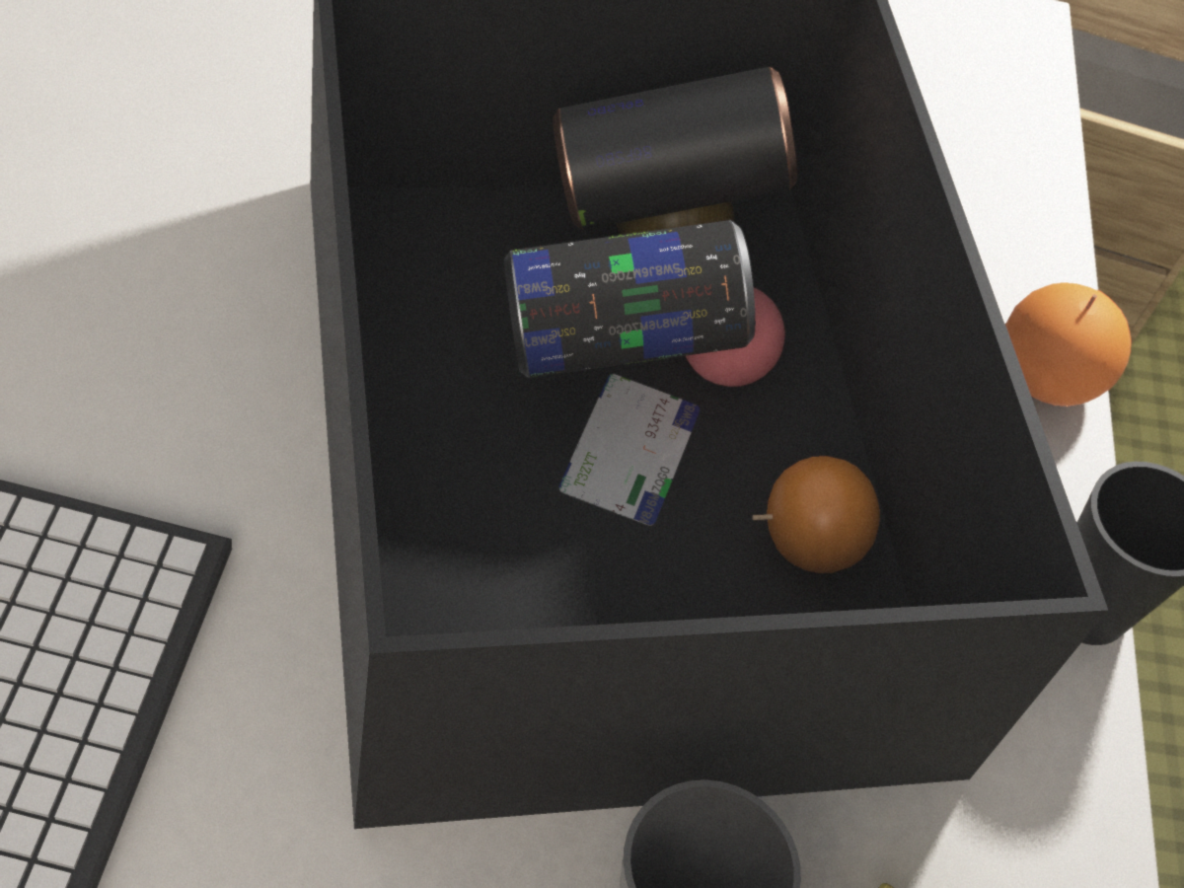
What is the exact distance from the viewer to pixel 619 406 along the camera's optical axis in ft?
2.988

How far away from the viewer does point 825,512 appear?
82.4cm

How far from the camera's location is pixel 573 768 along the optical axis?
0.733 meters

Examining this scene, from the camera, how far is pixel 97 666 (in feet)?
2.502

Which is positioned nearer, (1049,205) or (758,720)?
(758,720)

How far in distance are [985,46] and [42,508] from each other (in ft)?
2.301

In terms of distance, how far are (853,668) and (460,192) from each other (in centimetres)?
42.5

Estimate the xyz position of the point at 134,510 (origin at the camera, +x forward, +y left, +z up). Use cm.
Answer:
(83.2, 22.9, -3.3)

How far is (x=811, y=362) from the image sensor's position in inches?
37.42

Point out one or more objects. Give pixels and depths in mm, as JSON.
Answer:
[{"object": "card", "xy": [629, 449], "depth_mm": 895}]

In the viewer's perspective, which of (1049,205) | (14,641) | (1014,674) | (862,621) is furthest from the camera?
(1049,205)

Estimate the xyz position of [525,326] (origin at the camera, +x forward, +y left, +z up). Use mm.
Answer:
(825, 33, 59)

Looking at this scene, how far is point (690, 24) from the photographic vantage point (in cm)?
90.8

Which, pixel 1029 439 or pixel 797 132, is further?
pixel 797 132

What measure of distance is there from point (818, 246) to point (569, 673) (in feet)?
1.358

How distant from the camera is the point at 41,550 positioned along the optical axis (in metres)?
0.793

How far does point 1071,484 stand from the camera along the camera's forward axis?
93.1 cm

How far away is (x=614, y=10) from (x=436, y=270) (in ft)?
0.579
